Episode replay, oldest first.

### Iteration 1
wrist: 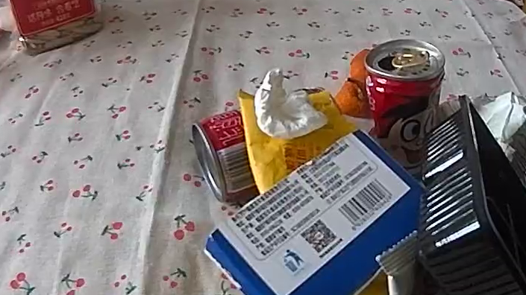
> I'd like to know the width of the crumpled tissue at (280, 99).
3.5cm

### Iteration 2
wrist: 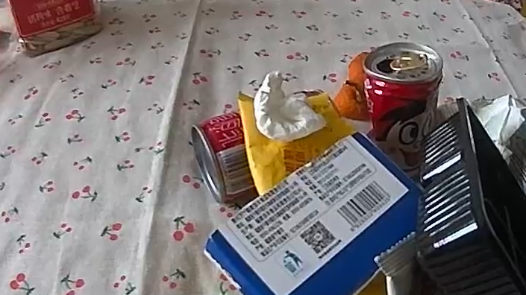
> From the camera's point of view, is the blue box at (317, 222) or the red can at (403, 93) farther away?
Farther: the red can
